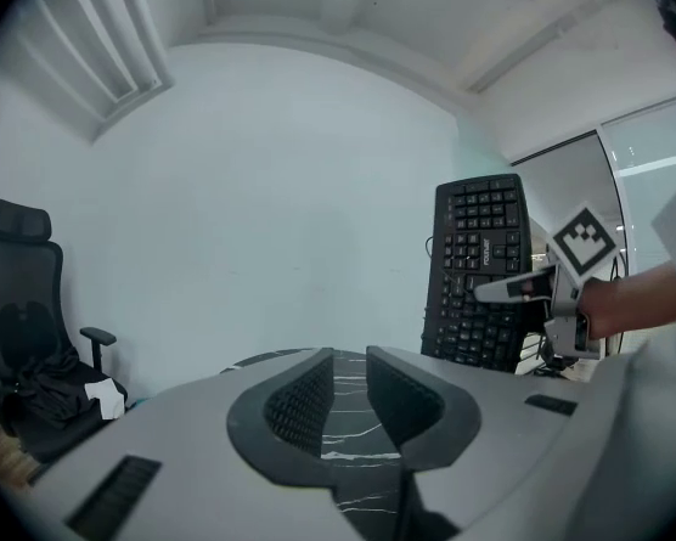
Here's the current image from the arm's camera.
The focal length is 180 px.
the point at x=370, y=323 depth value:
886 mm
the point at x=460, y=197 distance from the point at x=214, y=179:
954 mm
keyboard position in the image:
x=480, y=271
